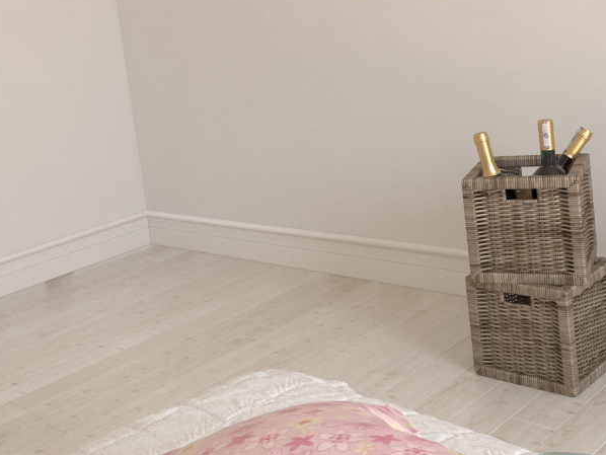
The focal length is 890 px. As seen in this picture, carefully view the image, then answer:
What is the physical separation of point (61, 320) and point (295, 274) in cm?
89

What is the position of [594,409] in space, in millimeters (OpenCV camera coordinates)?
(674, 417, 2228)

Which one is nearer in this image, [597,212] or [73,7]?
[597,212]

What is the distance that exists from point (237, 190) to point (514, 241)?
62.5 inches

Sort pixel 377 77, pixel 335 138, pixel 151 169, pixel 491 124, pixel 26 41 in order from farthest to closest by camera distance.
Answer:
pixel 151 169, pixel 26 41, pixel 335 138, pixel 377 77, pixel 491 124

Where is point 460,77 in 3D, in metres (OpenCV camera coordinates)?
(0.49, -0.47, 2.83)

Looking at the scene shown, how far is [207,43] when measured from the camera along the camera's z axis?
355 cm

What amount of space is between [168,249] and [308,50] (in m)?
1.25

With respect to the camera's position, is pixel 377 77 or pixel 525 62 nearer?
pixel 525 62

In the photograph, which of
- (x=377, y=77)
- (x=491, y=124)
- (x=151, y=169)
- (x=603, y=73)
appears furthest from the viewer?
(x=151, y=169)

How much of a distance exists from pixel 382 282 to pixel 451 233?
0.36 m

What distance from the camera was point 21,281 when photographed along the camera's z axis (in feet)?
12.0

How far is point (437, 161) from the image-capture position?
298cm

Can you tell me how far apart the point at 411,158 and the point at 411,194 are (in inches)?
4.9

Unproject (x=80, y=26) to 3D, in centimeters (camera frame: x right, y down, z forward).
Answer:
(-96, -86, 374)

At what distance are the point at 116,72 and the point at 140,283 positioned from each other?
3.25ft

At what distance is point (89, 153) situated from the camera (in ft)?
12.6

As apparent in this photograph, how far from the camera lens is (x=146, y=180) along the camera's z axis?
406cm

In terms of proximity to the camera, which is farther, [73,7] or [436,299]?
[73,7]

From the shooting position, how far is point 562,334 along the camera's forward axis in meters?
2.26

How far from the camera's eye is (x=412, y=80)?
2.95 metres

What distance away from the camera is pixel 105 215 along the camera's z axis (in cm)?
394

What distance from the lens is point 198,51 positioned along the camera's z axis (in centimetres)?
359
